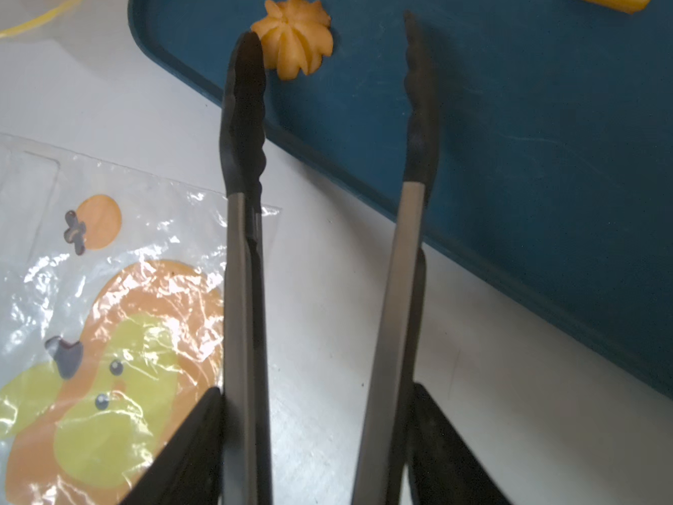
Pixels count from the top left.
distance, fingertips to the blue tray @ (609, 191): 17.3 cm
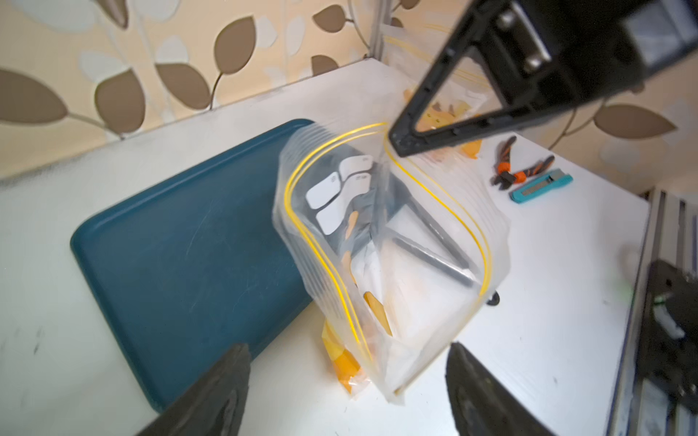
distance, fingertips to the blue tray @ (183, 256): 27.3 cm
